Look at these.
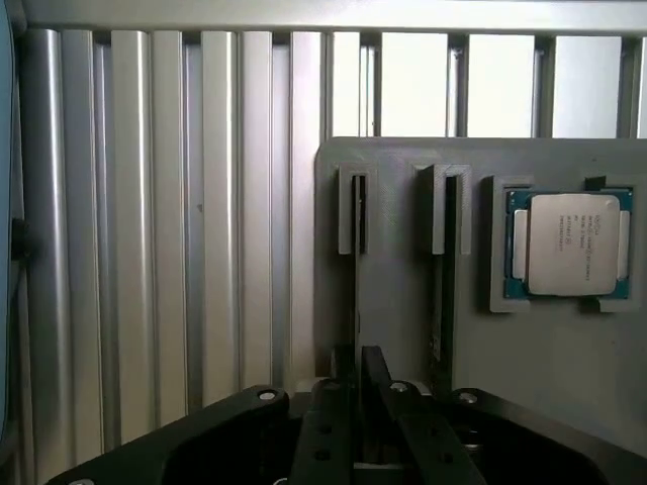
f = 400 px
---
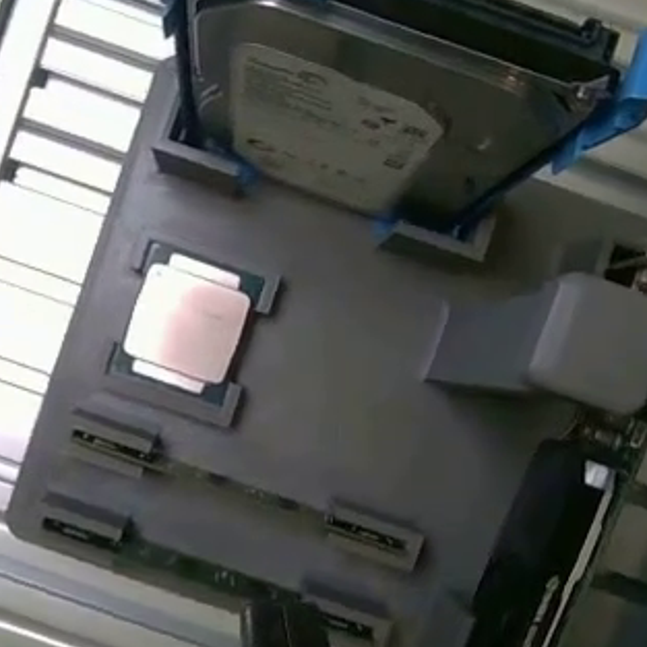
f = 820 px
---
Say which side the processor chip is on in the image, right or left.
left

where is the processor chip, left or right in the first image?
right

